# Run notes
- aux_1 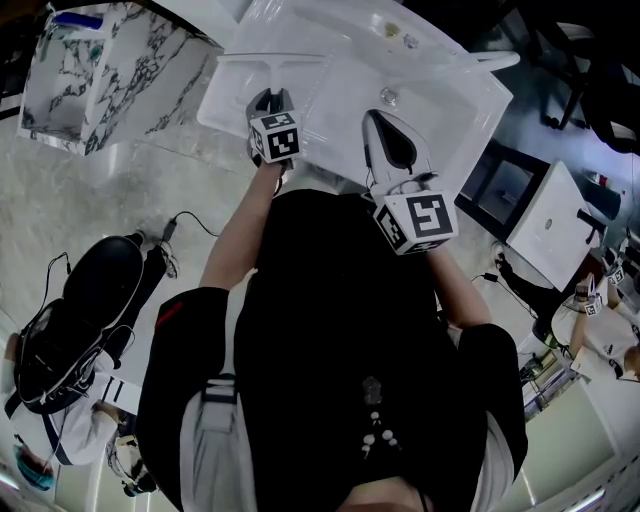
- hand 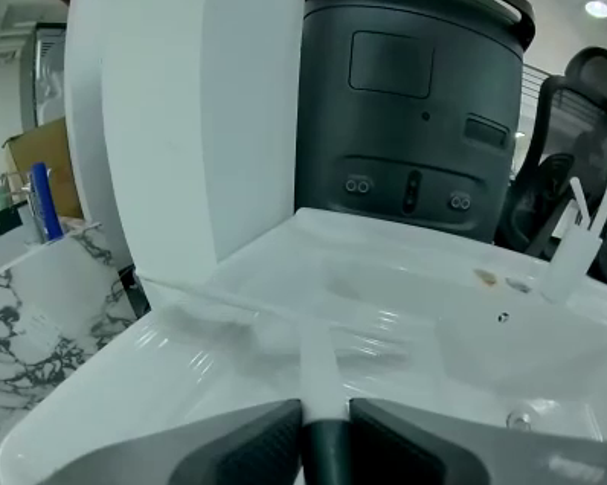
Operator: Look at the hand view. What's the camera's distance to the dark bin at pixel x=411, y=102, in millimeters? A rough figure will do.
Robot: 388
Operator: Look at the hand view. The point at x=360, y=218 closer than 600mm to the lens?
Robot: yep
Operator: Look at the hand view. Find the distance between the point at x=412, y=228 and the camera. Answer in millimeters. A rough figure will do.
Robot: 344
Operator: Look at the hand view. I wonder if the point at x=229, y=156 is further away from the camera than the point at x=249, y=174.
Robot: nope
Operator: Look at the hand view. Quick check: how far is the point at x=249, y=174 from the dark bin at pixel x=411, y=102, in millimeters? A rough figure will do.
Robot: 335
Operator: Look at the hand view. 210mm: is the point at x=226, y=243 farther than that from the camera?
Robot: yep
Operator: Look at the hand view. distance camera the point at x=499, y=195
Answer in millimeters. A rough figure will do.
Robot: 423
